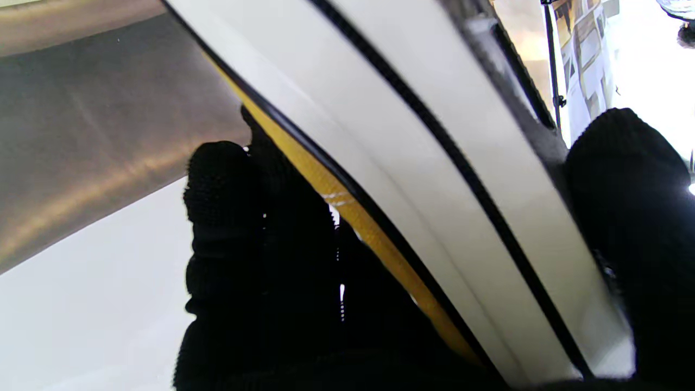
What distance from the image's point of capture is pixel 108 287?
1.176ft

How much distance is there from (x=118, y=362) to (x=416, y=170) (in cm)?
48.6

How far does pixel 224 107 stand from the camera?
1.417 feet

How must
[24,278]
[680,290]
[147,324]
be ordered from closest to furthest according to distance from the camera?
[680,290] → [24,278] → [147,324]

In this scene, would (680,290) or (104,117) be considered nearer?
(680,290)

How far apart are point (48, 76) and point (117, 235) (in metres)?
0.188

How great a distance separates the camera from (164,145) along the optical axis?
38.7 centimetres

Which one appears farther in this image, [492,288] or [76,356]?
[76,356]

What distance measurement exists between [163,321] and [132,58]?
0.340 m

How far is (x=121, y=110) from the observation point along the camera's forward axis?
0.356 meters

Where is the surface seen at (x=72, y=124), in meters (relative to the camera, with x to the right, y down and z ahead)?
(-0.317, -0.077, 0.328)

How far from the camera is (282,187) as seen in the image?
0.299 ft

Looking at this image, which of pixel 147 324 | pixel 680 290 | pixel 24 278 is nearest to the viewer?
pixel 680 290

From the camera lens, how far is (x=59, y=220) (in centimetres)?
32.6

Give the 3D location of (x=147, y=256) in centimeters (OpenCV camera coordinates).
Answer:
(-27.0, 8.2, 38.4)

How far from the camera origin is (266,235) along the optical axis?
0.093 meters

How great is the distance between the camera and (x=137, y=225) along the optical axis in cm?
37.5

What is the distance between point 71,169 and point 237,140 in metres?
0.192

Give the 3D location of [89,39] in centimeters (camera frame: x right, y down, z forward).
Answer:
(-30.2, -17.5, 33.2)

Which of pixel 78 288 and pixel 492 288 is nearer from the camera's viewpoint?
pixel 492 288

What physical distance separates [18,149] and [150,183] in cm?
12.1

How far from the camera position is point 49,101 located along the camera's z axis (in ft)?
1.032

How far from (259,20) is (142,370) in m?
0.495
